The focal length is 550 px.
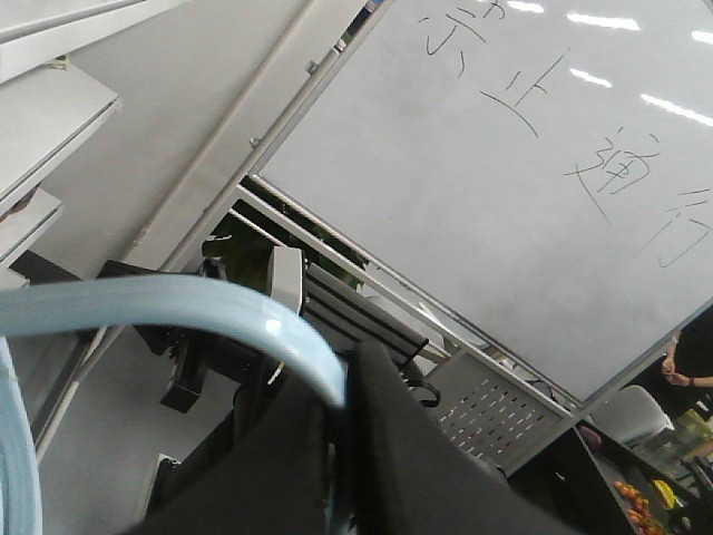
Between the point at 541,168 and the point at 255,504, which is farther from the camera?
the point at 541,168

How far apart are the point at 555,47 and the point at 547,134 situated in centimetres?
18.6

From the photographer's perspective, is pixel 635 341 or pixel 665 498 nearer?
pixel 635 341

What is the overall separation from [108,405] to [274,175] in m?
0.858

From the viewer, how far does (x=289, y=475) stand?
70 mm

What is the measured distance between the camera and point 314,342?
10.1 cm

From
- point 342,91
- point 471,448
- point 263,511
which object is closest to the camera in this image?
point 263,511

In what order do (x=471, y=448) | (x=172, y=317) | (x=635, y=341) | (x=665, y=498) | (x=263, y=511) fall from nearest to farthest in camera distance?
1. (x=263, y=511)
2. (x=172, y=317)
3. (x=635, y=341)
4. (x=471, y=448)
5. (x=665, y=498)

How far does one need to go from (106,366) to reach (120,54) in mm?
904

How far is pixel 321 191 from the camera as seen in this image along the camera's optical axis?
4.209 feet

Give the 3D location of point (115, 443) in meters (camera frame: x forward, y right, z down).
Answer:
(1.496, -0.615, 0.535)

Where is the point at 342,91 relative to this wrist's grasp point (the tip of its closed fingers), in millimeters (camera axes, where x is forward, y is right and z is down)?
(1054, -3, -355)

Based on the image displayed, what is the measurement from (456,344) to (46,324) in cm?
147.7

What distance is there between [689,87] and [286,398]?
4.600 ft

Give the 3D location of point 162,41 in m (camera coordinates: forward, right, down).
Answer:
(1.427, -0.468, -0.521)

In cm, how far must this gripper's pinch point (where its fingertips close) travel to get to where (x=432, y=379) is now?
150.7

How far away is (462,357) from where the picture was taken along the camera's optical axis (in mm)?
1531

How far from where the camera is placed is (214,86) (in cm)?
149.8

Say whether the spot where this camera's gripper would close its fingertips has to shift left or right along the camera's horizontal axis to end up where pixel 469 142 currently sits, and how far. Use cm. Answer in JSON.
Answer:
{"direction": "right", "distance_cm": 28.1}

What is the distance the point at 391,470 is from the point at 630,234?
148.7cm

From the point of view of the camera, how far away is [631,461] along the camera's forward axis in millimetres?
1961

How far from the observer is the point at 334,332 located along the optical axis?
144.3cm

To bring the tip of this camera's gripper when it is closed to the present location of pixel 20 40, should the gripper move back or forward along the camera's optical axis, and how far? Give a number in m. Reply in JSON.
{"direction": "forward", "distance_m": 0.331}

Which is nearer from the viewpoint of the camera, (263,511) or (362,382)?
(263,511)

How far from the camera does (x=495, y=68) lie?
1.163 meters

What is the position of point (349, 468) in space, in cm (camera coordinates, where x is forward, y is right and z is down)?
(10.9, 0.1, 4.4)

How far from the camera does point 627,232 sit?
137.6cm
